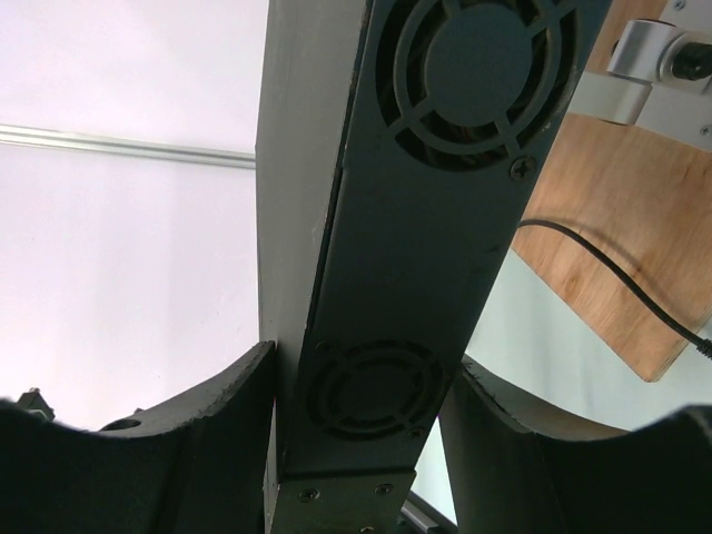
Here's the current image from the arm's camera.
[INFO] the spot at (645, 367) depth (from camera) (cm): 34
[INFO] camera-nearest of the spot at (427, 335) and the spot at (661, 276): spot at (427, 335)
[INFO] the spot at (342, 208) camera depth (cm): 8
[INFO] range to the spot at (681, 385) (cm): 32
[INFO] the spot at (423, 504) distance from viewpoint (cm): 71
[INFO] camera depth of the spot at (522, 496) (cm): 7
